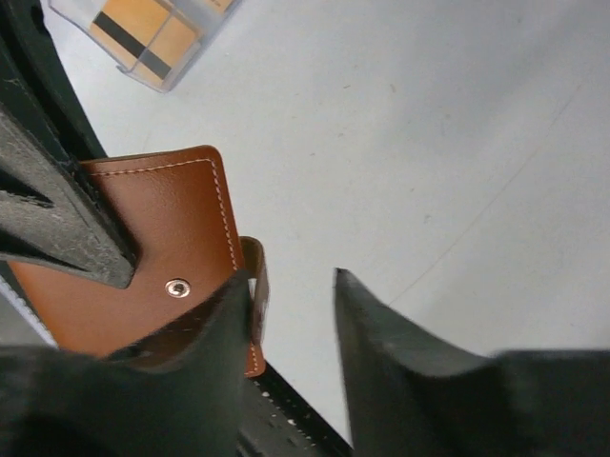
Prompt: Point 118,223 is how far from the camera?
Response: 13.0 cm

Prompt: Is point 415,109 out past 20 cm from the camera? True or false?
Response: True

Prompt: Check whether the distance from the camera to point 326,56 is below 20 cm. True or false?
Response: False

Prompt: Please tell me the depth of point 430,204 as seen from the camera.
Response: 33.7 cm

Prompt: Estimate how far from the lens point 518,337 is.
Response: 33.0 cm

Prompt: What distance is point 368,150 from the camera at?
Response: 34.3 cm

